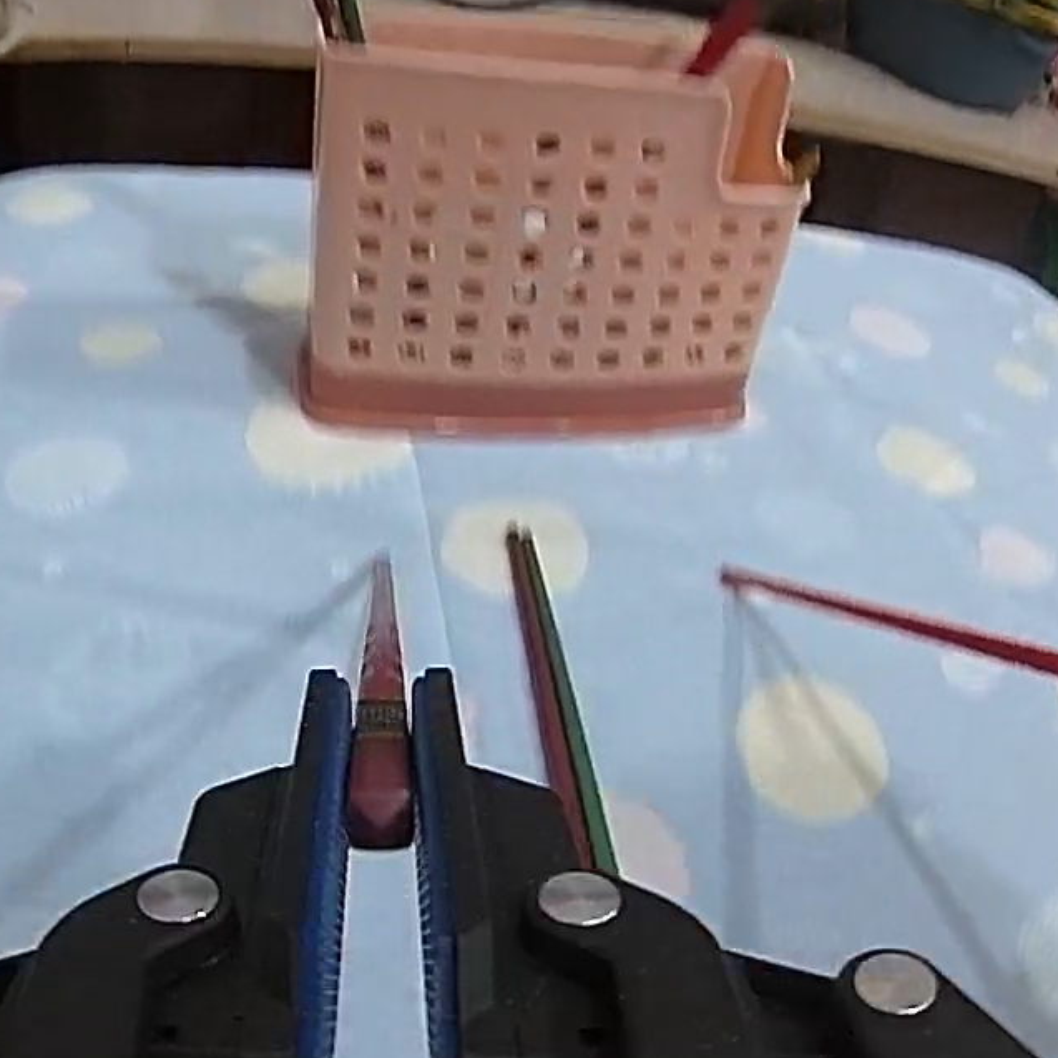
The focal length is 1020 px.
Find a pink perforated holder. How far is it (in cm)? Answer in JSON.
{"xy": [547, 226], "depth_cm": 35.0}
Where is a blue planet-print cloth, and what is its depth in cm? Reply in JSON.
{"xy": [40, 563], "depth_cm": 32.2}
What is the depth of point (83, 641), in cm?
30.0
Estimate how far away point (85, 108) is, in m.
0.781
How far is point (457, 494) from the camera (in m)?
0.368
